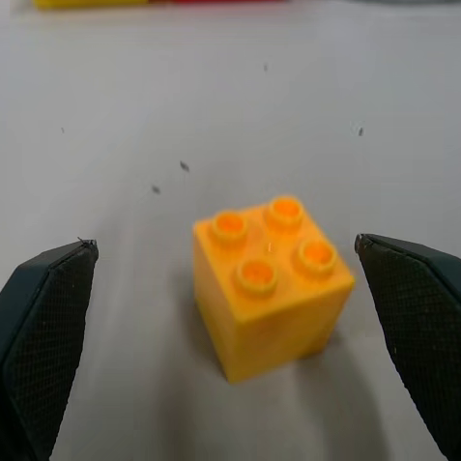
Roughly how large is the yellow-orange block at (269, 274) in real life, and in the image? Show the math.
True size ≈ 4.5 cm
Endpoints: (245, 209), (300, 357)
Apparent size = √((300 - 245)² + (357 - 209)²) = 158 px
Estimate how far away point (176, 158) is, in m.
0.177
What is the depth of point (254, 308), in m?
0.087
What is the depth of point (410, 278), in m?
0.077
